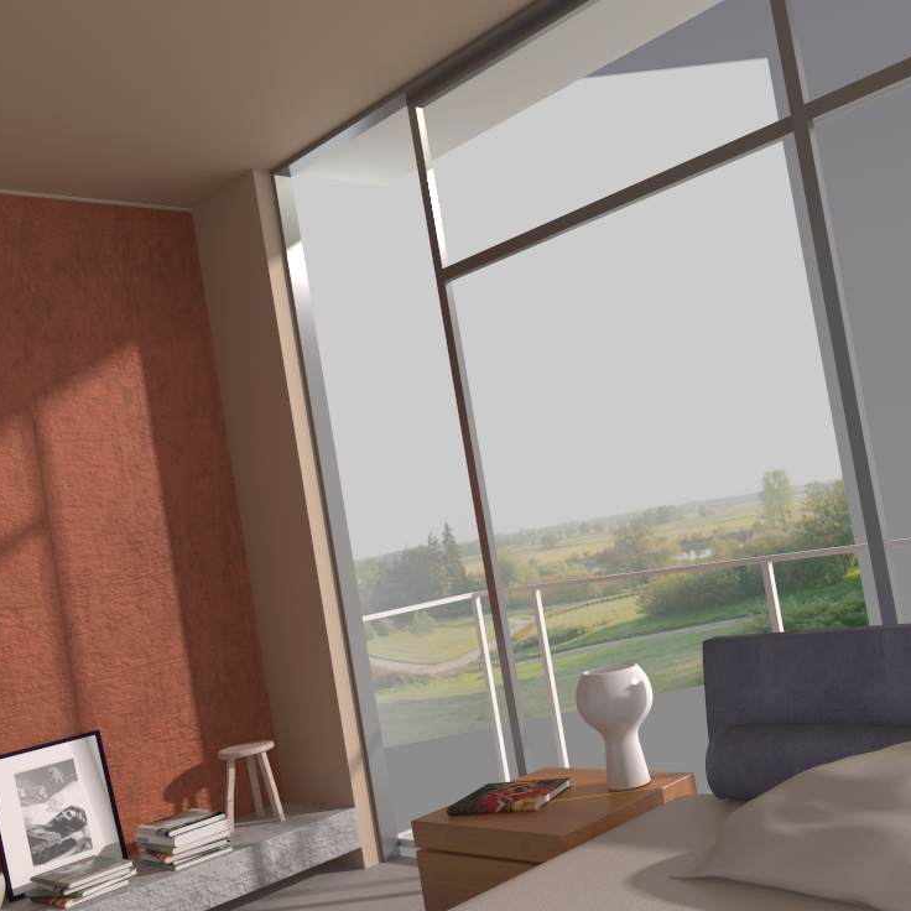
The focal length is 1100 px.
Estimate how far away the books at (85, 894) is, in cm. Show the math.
Edge pixels: (32, 900), (129, 882)
Physical size ≈ 37.6 cm
Size in pixels = √((129 - 32)² + (900 - 882)²) = 99 px
Distance = focal length × physical size / size in pixels = 1100 × 37.6 / 99 = 417.8 cm
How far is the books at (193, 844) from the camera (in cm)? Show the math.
Edge pixels: (138, 846), (230, 835)
Physical size ≈ 37.6 cm
Size in pixels = √((230 - 138)² + (846 - 835)²) = 93 px
Distance = focal length × physical size / size in pixels = 1100 × 37.6 / 93 = 444.7 cm
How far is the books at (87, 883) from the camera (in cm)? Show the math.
Edge pixels: (26, 895), (136, 872)
Physical size ≈ 42.7 cm
Size in pixels = √((136 - 26)² + (895 - 872)²) = 112 px
Distance = focal length × physical size / size in pixels = 1100 × 42.7 / 112 = 419.4 cm
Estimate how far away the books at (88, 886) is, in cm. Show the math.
Edge pixels: (25, 895), (135, 875)
Physical size ≈ 42.8 cm
Size in pixels = √((135 - 25)² + (895 - 875)²) = 112 px
Distance = focal length × physical size / size in pixels = 1100 × 42.8 / 112 = 420.4 cm
